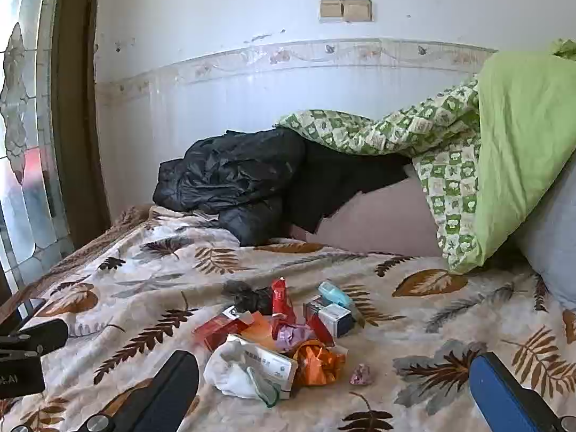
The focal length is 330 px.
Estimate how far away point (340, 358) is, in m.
0.392
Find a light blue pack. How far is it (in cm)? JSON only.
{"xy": [335, 293], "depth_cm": 53.5}
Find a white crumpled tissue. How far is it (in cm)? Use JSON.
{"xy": [234, 372], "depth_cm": 35.4}
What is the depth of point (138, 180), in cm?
118.9
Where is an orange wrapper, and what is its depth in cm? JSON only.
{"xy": [318, 360], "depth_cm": 36.9}
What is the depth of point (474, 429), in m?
0.321
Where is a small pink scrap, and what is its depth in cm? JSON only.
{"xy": [361, 375], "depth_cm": 41.0}
